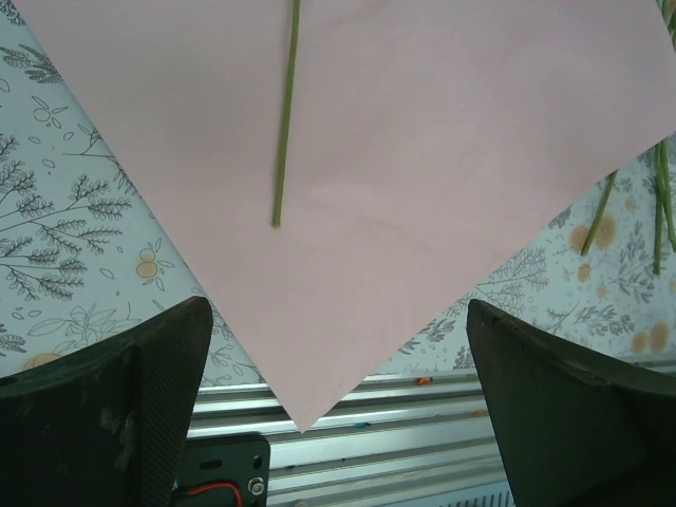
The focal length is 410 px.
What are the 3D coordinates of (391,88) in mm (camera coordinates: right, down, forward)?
(48, -138, 341)

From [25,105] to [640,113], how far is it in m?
0.589

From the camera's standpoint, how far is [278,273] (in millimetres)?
319

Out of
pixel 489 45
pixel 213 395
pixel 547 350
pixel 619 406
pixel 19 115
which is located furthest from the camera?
pixel 489 45

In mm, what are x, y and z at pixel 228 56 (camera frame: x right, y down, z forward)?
(-74, -140, 291)

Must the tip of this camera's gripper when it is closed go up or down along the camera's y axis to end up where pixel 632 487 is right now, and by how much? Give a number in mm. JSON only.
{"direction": "down", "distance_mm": 19}

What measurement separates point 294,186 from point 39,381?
0.255m

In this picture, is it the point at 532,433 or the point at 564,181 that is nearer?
the point at 532,433

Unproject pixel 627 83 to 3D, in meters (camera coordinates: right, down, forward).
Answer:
(0.329, -0.191, 0.458)

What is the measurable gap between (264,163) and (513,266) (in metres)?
0.268

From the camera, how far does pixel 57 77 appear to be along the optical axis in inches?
9.94

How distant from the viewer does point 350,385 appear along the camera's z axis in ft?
1.151

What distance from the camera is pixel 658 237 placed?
501 mm

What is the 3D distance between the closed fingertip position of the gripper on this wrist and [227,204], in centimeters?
17.8

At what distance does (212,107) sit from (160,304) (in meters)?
0.143

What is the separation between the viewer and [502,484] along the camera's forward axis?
43.3 centimetres

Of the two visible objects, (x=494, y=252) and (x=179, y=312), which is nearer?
(x=179, y=312)

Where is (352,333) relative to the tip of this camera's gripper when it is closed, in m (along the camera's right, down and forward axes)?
(0.014, 0.047, 0.198)

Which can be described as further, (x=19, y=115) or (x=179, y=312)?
(x=19, y=115)

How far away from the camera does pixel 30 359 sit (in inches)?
10.21

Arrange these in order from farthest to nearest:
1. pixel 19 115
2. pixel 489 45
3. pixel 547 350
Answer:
pixel 489 45 → pixel 19 115 → pixel 547 350

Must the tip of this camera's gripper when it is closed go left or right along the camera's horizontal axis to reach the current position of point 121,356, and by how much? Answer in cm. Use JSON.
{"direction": "left", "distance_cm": 4.9}

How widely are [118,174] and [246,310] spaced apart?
128mm

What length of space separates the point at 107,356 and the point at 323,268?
0.805 ft

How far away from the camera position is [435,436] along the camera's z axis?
39.4cm

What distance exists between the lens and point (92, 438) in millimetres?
79

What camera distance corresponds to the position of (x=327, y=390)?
343mm
